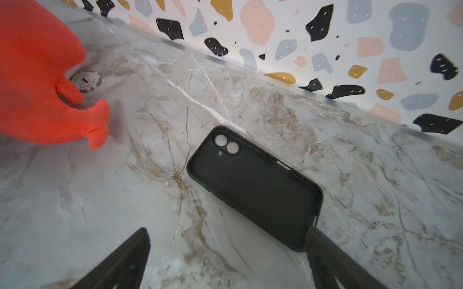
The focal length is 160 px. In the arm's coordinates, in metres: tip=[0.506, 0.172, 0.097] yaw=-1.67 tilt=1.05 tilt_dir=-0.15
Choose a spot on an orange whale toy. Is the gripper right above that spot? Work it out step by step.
Orange whale toy: pixel (41, 48)
Spot straight below the gripper: (219, 244)
Error right in the image ≈ -0.205 m
Error up in the image ≈ 0.172 m
Image right, in the arm's axes = (cos(yaw), sin(yaw)) = (cos(-1.67), sin(-1.67)) = (-0.099, -0.995)
Image up, in the arm's axes = (-sin(yaw), cos(yaw)) = (0.995, -0.099)
Move = error right · image right + error up · image up = -0.205 · (-0.099, -0.995) + 0.172 · (0.995, -0.099) = (0.191, 0.187) m
New position = tip + move = (0.506, 0.172) + (0.191, 0.187) = (0.697, 0.359) m
Distance to move = √(0.191² + 0.187²) = 0.267 m
Lined up (within 0.02 m)? 0.267 ≥ 0.02, so no
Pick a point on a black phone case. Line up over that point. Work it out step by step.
Black phone case: pixel (278, 199)
Spot straight below the gripper: (219, 244)
Error right in the image ≈ 0.066 m
Error up in the image ≈ 0.041 m
Image right, in the arm's axes = (cos(yaw), sin(yaw)) = (cos(-1.67), sin(-1.67)) = (-0.099, -0.995)
Image up, in the arm's axes = (-sin(yaw), cos(yaw)) = (0.995, -0.099)
Move = error right · image right + error up · image up = 0.066 · (-0.099, -0.995) + 0.041 · (0.995, -0.099) = (0.034, -0.070) m
New position = tip + move = (0.506, 0.172) + (0.034, -0.070) = (0.540, 0.102) m
Distance to move = √(0.034² + (-0.070)²) = 0.078 m
Lined up already (within 0.02 m)? 0.078 ≥ 0.02, so no
